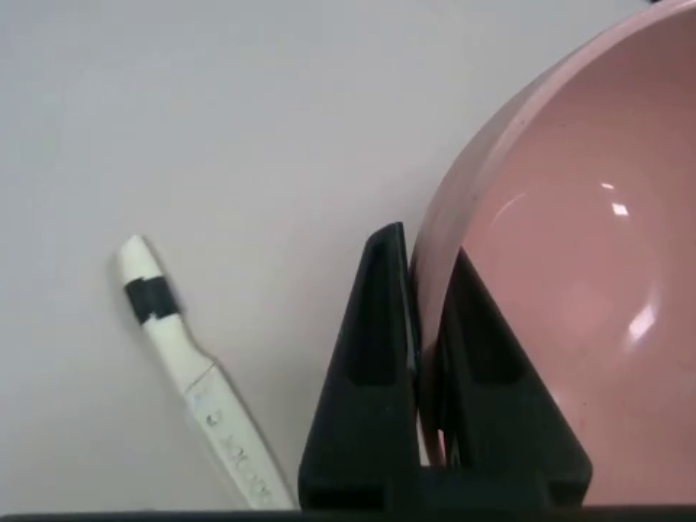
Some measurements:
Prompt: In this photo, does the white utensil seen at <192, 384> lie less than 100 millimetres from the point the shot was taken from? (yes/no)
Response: No

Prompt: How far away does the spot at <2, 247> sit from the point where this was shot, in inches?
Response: It's about 12.0 inches away.

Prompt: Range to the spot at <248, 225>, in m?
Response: Maybe 0.333 metres.

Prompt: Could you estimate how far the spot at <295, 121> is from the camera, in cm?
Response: I'd say 38.6 centimetres.

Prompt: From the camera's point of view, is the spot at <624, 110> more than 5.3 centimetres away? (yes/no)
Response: Yes

